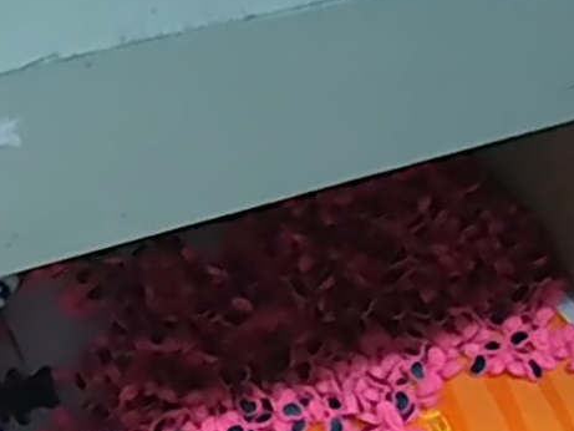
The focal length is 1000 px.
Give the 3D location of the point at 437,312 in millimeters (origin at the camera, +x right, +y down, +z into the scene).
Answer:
(81, 52, 535)

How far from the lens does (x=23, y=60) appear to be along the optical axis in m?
0.24

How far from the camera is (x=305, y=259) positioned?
563 millimetres

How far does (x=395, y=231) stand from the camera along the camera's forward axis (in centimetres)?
58.2

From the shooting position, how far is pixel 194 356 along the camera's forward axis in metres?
0.51

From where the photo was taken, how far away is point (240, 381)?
19.60 inches

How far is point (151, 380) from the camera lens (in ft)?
1.64

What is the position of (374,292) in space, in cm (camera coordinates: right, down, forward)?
(4.8, 4.3, 55.1)

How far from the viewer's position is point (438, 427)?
490 mm

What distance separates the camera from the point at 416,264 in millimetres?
563

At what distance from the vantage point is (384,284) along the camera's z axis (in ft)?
1.84
